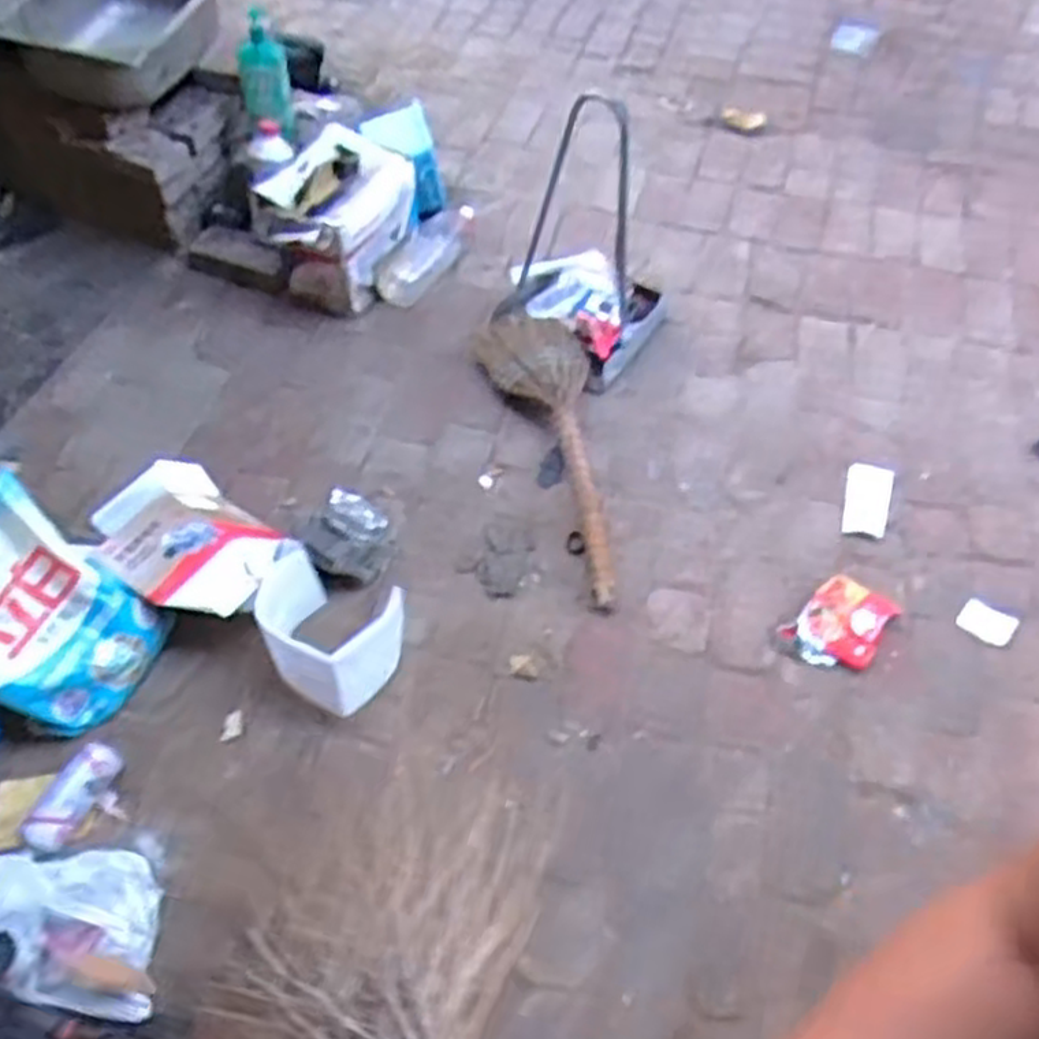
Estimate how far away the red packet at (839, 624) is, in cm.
169.7
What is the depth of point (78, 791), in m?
1.387
